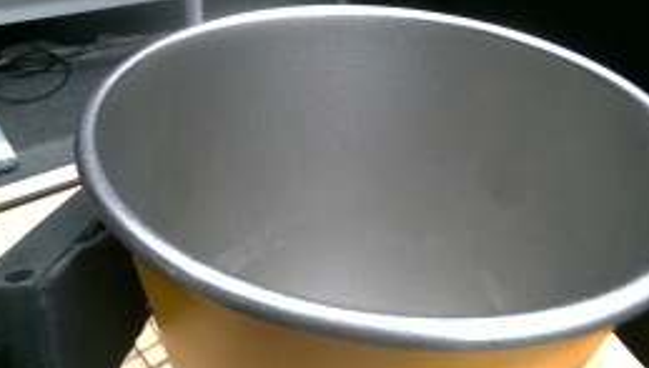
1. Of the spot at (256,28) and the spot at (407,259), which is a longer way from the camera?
The spot at (407,259)
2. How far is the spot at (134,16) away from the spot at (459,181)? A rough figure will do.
221 centimeters
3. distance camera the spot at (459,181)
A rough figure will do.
11 centimeters
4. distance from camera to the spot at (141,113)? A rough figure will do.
8 centimeters
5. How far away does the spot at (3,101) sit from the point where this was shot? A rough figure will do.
164 centimeters
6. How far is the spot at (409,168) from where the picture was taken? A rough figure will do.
12 centimeters
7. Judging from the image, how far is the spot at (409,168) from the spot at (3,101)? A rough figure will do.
184 centimeters
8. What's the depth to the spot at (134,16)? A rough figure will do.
208 centimeters
